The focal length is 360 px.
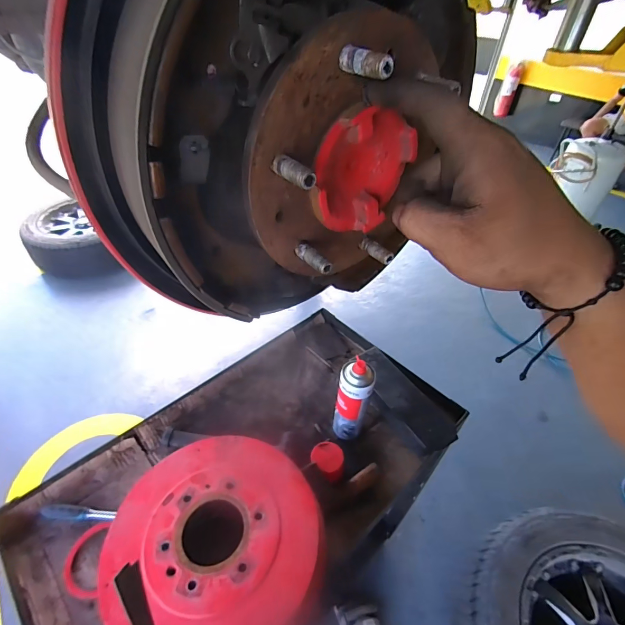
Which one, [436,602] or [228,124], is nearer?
[228,124]

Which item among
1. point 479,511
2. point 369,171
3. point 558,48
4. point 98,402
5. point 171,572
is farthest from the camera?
point 98,402

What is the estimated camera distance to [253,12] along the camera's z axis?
0.20 metres

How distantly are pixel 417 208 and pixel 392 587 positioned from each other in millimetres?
1412

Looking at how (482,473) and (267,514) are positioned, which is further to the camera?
(482,473)

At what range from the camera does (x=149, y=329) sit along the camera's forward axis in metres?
2.23

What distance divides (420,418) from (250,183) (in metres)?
0.65

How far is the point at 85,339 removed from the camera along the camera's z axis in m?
2.14

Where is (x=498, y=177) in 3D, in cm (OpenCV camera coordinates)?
(9.3, -6.7, 18.3)

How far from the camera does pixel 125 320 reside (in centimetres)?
227.3

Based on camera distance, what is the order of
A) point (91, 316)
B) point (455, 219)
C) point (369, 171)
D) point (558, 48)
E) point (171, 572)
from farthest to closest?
point (91, 316) → point (558, 48) → point (171, 572) → point (369, 171) → point (455, 219)

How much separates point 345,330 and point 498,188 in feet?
2.72

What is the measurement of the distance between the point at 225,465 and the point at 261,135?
582mm

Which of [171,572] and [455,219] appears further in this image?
[171,572]

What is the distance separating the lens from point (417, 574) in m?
1.28

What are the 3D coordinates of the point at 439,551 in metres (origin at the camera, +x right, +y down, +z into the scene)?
(0.486, 0.914, 1.380)

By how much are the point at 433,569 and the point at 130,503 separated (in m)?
1.22

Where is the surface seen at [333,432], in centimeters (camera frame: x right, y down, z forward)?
(4.5, 26.3, 79.3)

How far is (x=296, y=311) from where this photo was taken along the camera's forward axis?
7.349ft

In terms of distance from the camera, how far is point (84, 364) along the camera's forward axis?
2.02m

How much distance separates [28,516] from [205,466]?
32.0 cm

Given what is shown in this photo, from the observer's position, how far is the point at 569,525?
4.289 ft

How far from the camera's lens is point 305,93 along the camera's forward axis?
208mm
